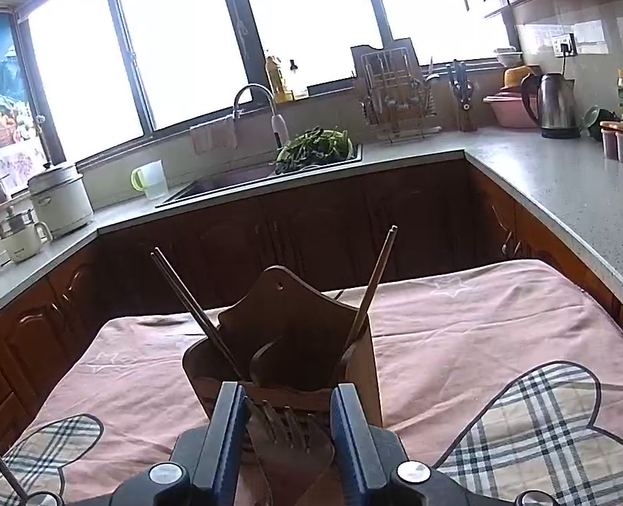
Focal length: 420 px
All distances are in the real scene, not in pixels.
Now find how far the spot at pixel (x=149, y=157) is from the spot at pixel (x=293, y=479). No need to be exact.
2.1 m
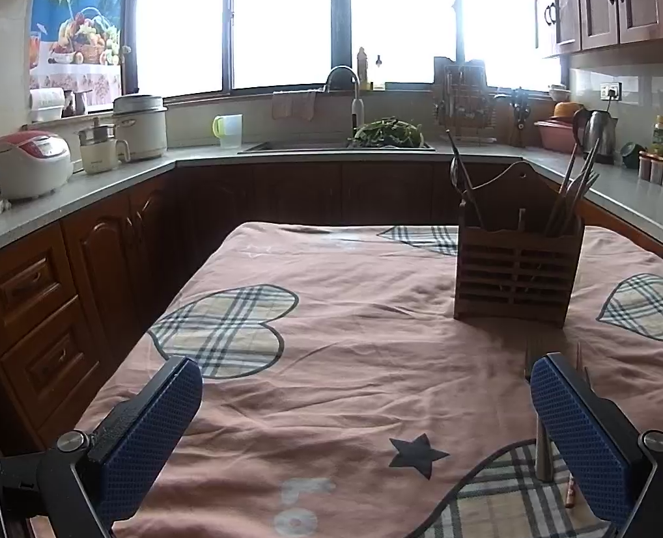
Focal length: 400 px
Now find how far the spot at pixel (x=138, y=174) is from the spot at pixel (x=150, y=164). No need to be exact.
0.2 m
